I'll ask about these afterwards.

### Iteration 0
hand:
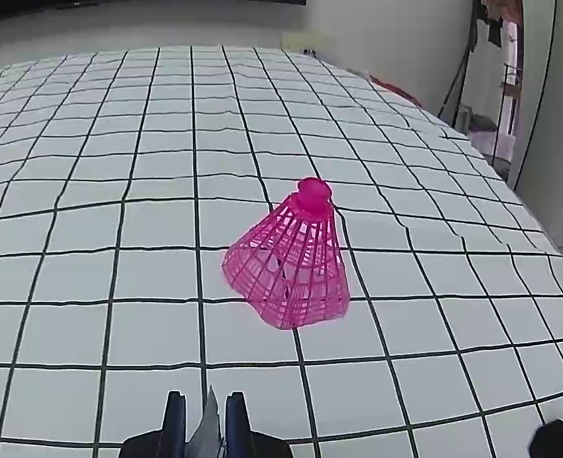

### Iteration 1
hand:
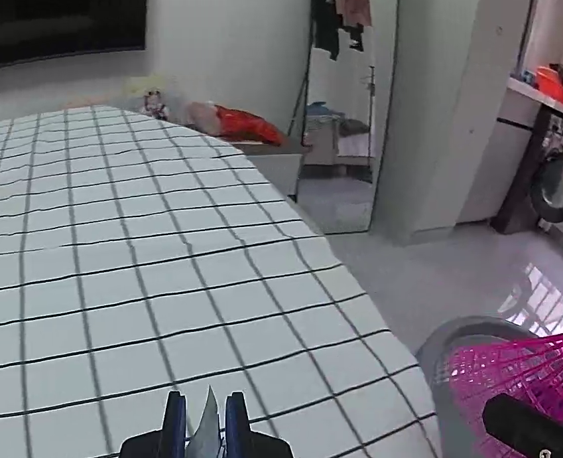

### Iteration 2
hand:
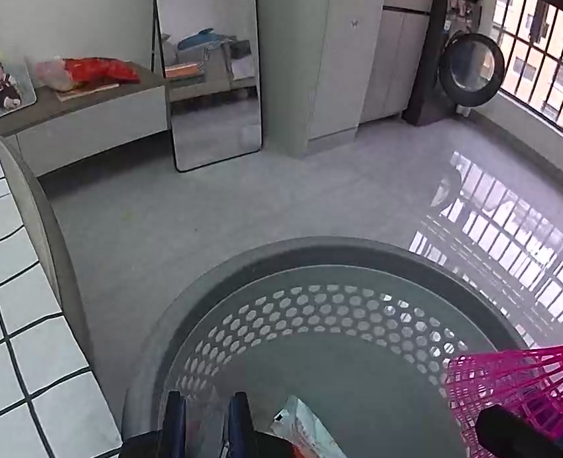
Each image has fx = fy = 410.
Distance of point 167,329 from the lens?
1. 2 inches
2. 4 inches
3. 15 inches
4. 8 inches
4
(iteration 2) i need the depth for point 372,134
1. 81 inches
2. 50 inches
1
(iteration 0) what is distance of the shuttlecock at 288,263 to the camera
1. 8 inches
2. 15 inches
1
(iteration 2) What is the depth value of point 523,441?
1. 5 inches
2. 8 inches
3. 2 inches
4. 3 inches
1
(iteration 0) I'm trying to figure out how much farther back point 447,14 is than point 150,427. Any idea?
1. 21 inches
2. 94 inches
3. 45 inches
3
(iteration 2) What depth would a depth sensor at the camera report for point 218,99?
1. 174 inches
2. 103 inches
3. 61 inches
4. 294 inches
3
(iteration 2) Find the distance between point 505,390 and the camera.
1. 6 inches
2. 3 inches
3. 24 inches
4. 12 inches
1
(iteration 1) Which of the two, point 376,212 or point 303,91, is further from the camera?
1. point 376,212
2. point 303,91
1
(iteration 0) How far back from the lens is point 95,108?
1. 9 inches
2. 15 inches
2
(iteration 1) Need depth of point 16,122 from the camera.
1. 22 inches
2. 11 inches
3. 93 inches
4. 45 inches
1
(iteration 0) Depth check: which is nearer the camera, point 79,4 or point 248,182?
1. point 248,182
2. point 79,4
1
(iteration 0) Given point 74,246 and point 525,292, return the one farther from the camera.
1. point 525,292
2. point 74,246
1
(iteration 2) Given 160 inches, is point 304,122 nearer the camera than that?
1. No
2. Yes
2
